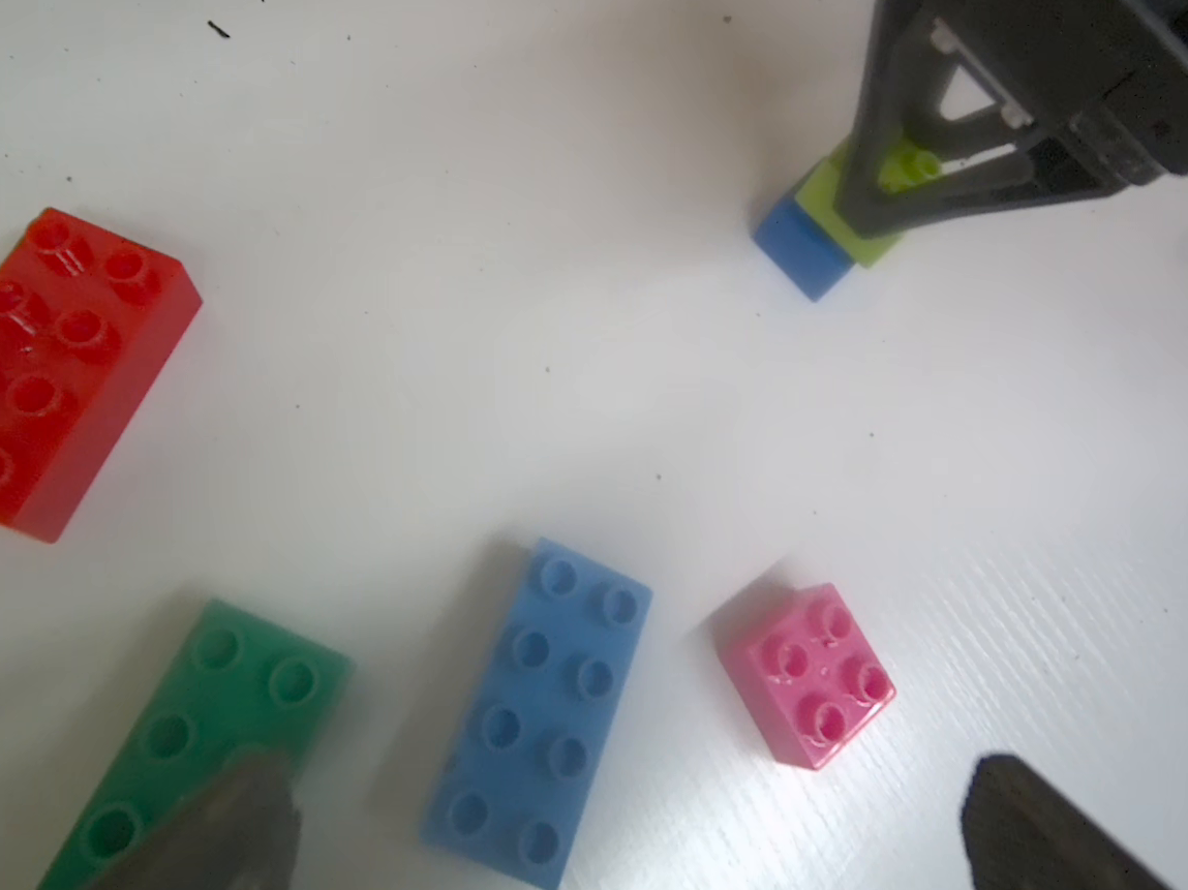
1. If the image is split into two equal columns numbered 0 and 1 from the right, which holds the green brick at <251, 686>, column 0 or column 1?
(A) column 0
(B) column 1
B
2. Which way does the pink brick at <810, 677> slide in the picture if it's pulled toward the green brick at <251, 686>, right or left?
(A) left
(B) right
A
